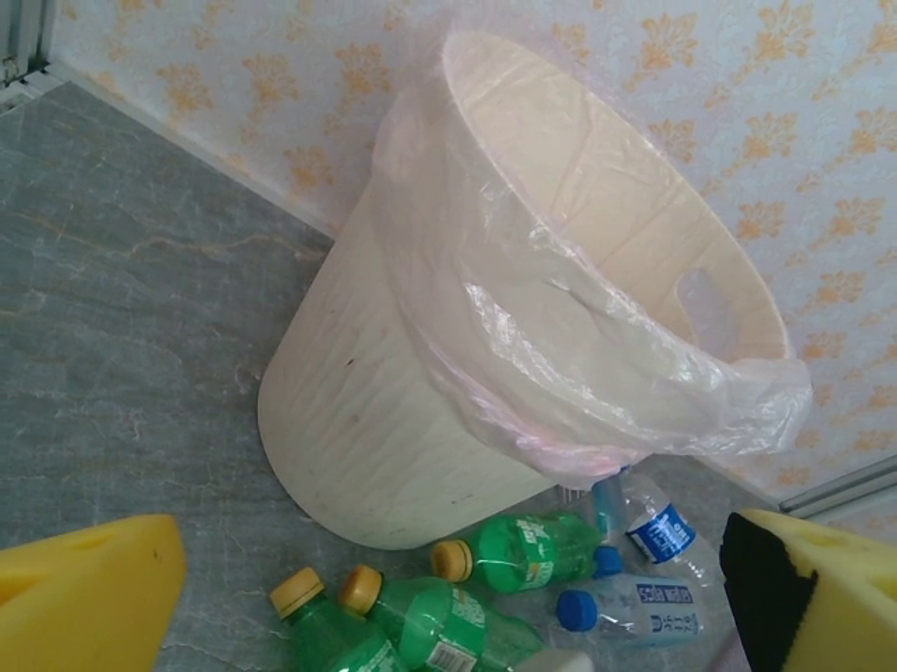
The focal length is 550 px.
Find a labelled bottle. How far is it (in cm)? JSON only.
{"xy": [624, 608], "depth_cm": 46.9}
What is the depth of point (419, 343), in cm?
27.0
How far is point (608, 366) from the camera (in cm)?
23.1
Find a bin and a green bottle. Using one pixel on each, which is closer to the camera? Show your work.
Bin: at (530, 314), depth ≈ 22.8 cm
Green bottle: at (515, 553), depth ≈ 43.5 cm
Depths: 22.8 < 43.5
Closer to the camera: bin
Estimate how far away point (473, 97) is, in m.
0.371
